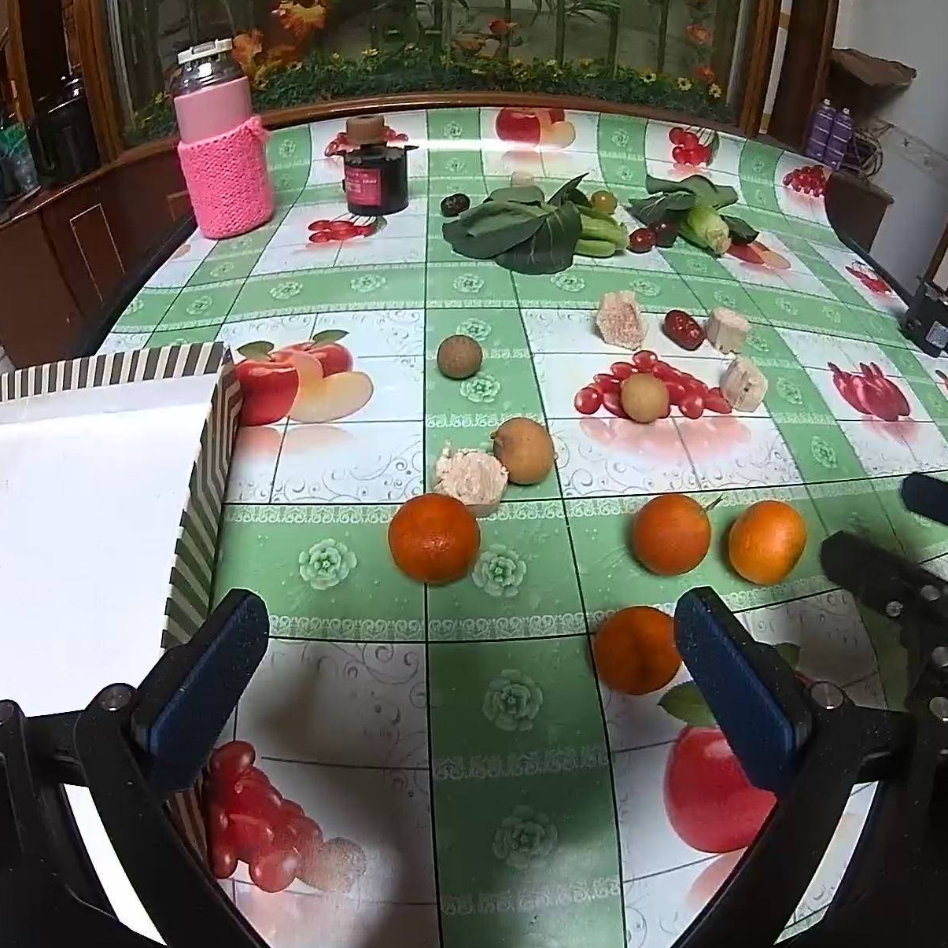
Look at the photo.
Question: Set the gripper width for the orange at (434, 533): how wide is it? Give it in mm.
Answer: 32

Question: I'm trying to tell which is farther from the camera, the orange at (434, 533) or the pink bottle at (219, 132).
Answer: pink bottle

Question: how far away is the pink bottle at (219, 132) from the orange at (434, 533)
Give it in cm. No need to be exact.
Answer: 37

